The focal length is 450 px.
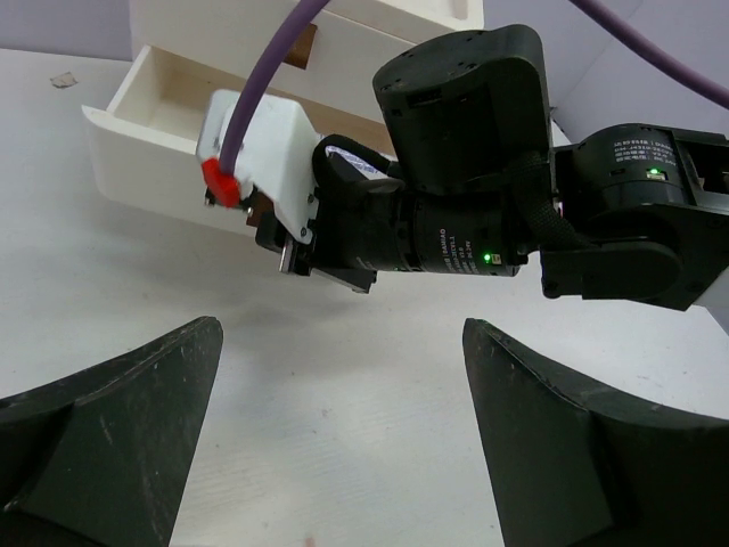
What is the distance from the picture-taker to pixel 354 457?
0.383 metres

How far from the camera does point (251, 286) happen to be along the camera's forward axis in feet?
1.453

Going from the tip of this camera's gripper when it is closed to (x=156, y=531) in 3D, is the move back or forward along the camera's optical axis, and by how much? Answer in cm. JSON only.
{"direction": "back", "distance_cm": 4.4}

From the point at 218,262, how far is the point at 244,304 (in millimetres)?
54

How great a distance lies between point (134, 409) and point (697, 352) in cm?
74.5

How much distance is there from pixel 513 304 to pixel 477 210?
368mm

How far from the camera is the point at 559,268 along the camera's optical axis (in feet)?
0.669

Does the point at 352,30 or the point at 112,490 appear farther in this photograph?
the point at 352,30

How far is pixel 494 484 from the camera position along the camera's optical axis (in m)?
0.117

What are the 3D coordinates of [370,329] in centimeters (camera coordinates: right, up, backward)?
(1.5, -5.4, -46.1)

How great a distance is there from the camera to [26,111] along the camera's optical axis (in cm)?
47.0

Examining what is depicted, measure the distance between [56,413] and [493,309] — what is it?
511mm

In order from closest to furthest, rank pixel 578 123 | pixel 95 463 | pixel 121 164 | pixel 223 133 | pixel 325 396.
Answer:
pixel 95 463 < pixel 223 133 < pixel 121 164 < pixel 325 396 < pixel 578 123

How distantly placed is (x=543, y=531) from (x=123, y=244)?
430mm

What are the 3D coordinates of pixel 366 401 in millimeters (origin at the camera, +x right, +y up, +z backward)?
(10, -115, -415)

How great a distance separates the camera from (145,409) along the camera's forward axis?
0.099m

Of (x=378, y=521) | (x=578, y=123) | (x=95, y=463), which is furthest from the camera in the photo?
(x=578, y=123)

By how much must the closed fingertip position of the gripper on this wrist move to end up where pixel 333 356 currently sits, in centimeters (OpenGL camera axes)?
(-1.6, -5.8, -28.1)

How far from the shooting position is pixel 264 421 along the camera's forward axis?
37.5 cm

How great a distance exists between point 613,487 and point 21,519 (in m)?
0.087

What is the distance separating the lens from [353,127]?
1.530 ft

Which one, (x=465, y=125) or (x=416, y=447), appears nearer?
(x=465, y=125)

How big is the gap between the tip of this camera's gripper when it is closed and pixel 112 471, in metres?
0.079

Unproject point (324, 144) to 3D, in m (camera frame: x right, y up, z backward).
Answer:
(-0.018, 0.077, -0.259)

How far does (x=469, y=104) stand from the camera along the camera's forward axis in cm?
17.6

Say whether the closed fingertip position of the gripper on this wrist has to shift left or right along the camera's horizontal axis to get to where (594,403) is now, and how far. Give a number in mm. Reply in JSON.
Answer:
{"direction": "right", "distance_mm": 47}

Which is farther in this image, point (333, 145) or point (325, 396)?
point (325, 396)
